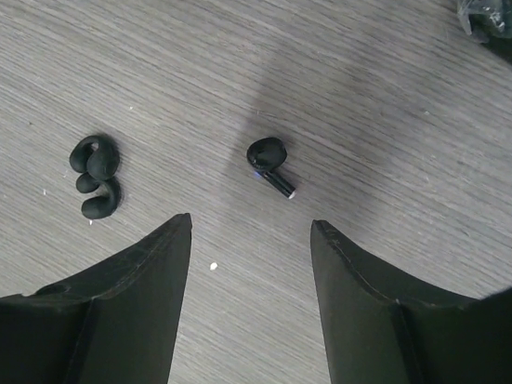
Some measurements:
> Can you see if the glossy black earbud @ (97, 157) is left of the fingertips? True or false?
true
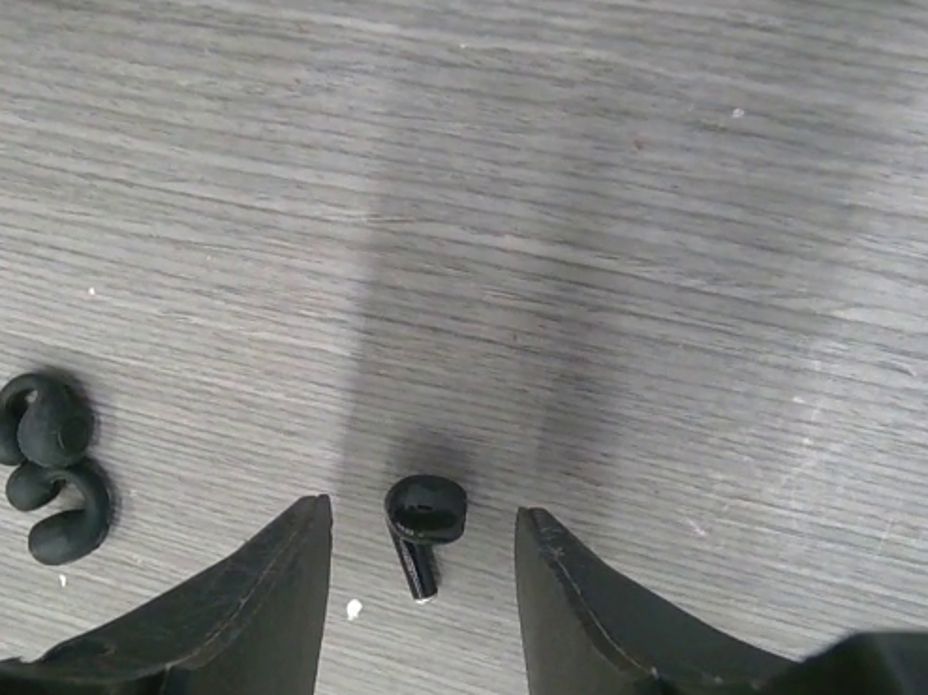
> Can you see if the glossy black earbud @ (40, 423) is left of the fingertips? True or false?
true
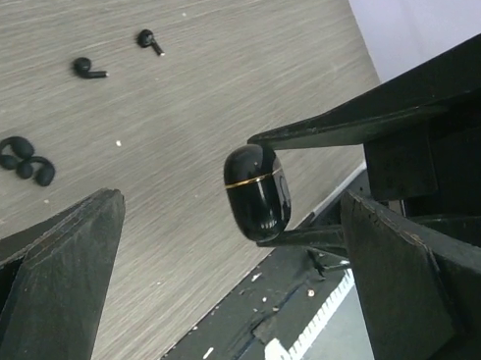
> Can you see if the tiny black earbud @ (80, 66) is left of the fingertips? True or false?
true
